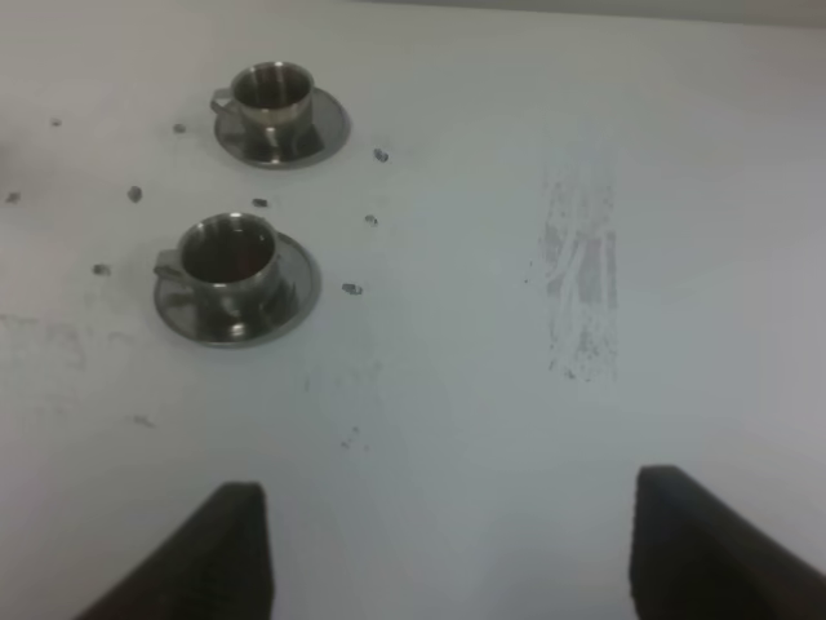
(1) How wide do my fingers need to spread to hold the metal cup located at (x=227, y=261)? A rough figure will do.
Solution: About 6 cm, judging by the image.
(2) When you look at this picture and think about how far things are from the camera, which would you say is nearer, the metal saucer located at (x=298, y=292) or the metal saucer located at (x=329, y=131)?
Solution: The metal saucer located at (x=298, y=292) sits closer.
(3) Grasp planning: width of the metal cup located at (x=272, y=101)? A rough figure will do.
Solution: It's about 6 cm across.
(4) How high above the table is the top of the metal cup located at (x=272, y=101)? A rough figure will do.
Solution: It reaches 4 cm.
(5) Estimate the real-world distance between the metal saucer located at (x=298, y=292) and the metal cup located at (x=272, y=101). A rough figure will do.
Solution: Straight line: 17 cm.
